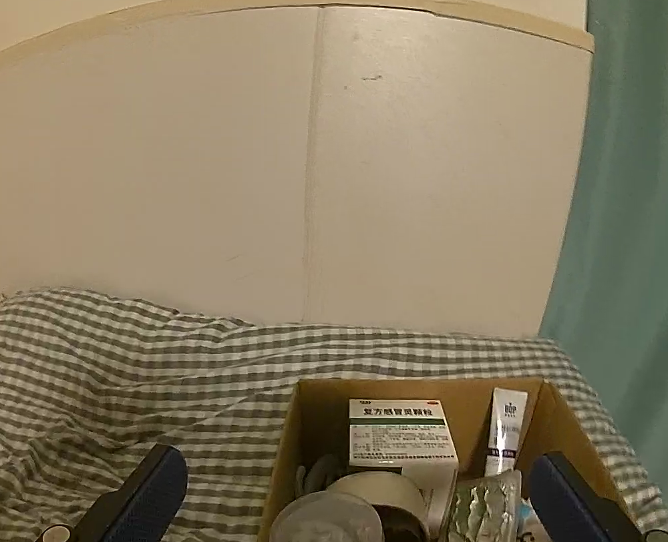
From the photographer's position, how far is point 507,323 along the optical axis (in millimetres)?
512

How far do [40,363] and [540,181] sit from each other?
65.8cm

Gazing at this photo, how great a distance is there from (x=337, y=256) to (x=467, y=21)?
32.3cm

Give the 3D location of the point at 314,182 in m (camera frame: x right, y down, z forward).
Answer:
(-0.022, -0.102, 0.467)

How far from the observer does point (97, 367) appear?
0.439 metres

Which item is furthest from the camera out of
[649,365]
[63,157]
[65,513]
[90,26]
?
[649,365]

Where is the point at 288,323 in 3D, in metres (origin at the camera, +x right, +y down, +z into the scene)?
(-0.056, 0.064, 0.500)

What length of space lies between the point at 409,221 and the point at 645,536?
440mm

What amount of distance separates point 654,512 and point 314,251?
0.468m

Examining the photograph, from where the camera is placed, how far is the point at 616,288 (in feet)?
1.748

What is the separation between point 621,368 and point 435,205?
497 mm

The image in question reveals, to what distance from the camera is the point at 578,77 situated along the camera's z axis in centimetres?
39.1

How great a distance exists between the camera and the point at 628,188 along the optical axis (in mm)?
470

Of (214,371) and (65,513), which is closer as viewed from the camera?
(65,513)

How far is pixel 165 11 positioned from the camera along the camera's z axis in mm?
395

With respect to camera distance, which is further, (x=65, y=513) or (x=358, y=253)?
(x=358, y=253)

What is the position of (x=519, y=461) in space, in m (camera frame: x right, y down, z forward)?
(0.163, 0.164, 0.306)

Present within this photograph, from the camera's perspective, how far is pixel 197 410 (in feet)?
1.356

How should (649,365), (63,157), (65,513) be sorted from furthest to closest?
(649,365), (63,157), (65,513)

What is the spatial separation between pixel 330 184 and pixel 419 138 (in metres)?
0.113

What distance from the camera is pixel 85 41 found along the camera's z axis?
40.6 centimetres

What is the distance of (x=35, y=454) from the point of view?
0.322m

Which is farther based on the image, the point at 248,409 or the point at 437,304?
the point at 437,304
